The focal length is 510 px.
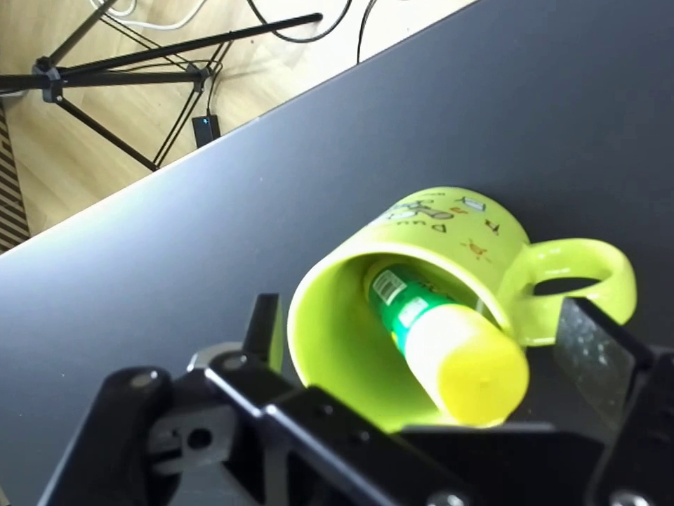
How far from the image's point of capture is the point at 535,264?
0.208m

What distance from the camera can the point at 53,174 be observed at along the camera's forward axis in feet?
4.875

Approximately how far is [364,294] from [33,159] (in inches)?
62.35

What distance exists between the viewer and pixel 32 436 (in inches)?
19.58

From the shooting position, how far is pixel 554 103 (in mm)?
225

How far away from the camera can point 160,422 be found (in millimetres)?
99

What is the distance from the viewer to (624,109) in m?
0.216

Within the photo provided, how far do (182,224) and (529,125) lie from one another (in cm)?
21.5

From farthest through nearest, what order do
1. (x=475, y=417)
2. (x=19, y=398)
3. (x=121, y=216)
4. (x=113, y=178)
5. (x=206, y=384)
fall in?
(x=113, y=178)
(x=19, y=398)
(x=121, y=216)
(x=475, y=417)
(x=206, y=384)

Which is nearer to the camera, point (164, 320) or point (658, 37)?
point (658, 37)

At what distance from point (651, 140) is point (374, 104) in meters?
0.121

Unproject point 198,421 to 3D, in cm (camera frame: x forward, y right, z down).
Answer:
(11.0, -3.0, 3.6)

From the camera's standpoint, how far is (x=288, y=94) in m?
1.117

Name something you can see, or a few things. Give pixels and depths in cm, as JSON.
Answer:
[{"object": "yellow-green mug", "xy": [456, 225], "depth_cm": 19.2}, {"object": "glue stick", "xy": [421, 330], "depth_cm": 17.3}]

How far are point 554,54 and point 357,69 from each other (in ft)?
0.291

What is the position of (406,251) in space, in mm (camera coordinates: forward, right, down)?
(168, 22, -1)

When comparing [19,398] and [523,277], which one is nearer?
[523,277]

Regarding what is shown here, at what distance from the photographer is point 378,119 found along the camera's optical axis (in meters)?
0.258
